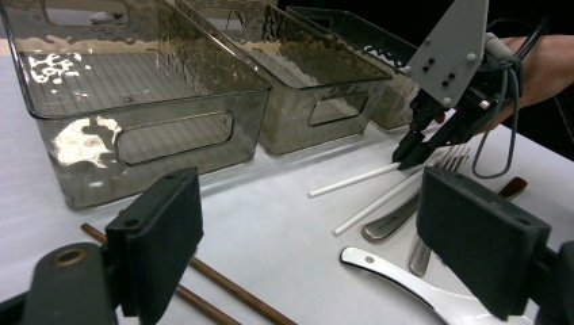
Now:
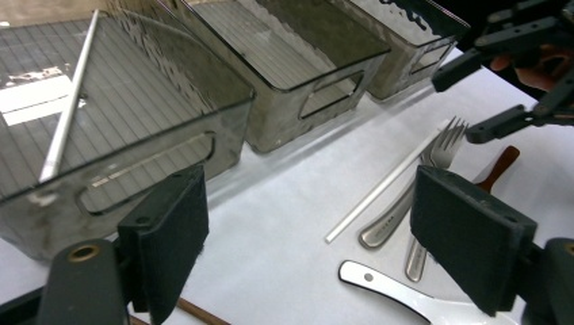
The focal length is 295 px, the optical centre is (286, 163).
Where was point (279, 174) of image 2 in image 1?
[289, 172]
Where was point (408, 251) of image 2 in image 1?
[411, 250]
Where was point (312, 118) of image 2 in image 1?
[321, 129]
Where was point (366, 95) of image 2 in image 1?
[372, 124]
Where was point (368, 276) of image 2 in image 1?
[369, 259]
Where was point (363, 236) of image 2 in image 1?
[366, 229]
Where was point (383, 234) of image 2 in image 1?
[386, 230]
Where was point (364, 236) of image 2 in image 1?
[367, 229]
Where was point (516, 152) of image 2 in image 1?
[523, 182]
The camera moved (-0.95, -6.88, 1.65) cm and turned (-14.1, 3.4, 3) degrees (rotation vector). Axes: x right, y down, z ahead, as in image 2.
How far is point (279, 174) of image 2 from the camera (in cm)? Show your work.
Same point in image 1: (289, 172)
Lens distortion: small
Without the rotation = (289, 172) rotated by (14.1, -3.4, -3) degrees = (270, 99)
Shift in y = 99 - 174 = -75 px
Pixels from centre = 99 - 163 = -64 px
Depth = (focal length · move down - pixels from centre · move ahead) / shift = (295 · (-6.88) - (-64) · 1.65) / (-75) = (-2029.6 - (-105.6)) / (-75) = -1924 / (-75) = 25.7 cm
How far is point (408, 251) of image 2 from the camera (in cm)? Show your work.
Same point in image 1: (411, 250)
Lens distortion: small
Without the rotation = (411, 250) rotated by (14.1, -3.4, -3) degrees = (389, 168)
Shift in y = 168 - 251 = -83 px
Pixels from centre = 168 - 163 = 5 px
Depth = (focal length · move down - pixels from centre · move ahead) / shift = (295 · (-6.88) - 5 · 1.65) / (-83) = (-2029.6 - 8.25) / (-83) = -2037.85 / (-83) = 24.6 cm
